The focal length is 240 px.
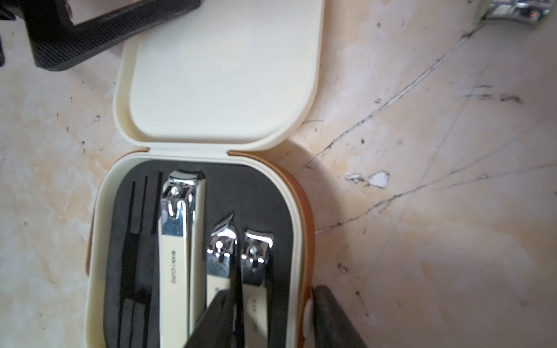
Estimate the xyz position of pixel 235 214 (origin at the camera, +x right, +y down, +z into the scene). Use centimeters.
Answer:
(-1.7, 1.5, 9.5)

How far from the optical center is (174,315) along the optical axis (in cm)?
9.4

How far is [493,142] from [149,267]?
0.14 metres

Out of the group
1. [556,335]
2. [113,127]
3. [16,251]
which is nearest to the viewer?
[556,335]

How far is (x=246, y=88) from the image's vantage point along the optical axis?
113 mm

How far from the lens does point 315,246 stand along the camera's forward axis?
0.10 m

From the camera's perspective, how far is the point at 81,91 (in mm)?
157

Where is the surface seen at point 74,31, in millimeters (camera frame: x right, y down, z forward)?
(-93, -60, 106)

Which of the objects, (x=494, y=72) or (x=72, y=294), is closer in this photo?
(x=494, y=72)

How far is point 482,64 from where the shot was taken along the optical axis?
0.09 meters

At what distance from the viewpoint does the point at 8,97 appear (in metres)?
0.19

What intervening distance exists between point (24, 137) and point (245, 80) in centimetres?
19.1

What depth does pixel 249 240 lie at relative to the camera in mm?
91

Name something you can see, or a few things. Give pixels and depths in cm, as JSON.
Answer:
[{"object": "shortest clipper", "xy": [257, 258], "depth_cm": 8.9}]

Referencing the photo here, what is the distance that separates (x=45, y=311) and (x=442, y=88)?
0.25 meters

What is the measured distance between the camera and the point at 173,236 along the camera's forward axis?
3.78 inches

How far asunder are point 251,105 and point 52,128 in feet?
0.52

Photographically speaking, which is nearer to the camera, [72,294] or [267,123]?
[267,123]
